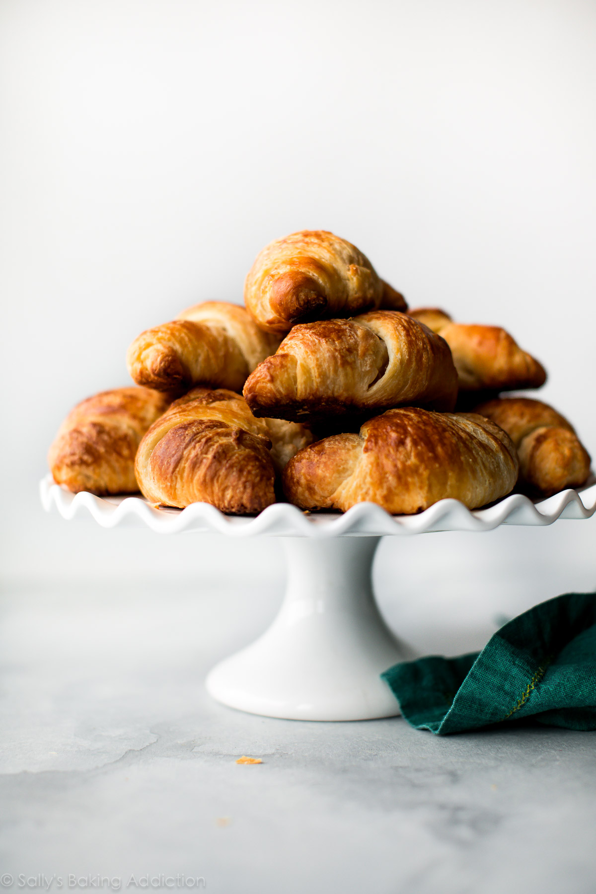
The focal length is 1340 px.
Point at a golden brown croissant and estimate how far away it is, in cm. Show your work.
Location: (405, 464)
Edge pixels: (283, 477), (514, 453)
Span in the image = √((514 − 283)² + (477 − 453)²) = 232 px
Actual span ≈ 11.0 cm
Depth = focal length × actual span / span in the image = 1340 × 11.0 / 232 = 63.5 cm
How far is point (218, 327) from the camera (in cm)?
72.7
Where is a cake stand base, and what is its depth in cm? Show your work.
Location: (317, 642)
Edge pixels: (278, 715), (373, 536)
Span in the image = √((373 − 278)² + (715 − 536)²) = 203 px
Actual span ≈ 11.2 cm
Depth = focal length × actual span / span in the image = 1340 × 11.2 / 203 = 73.9 cm
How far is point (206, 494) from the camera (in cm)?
63.2
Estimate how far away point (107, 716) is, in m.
0.714
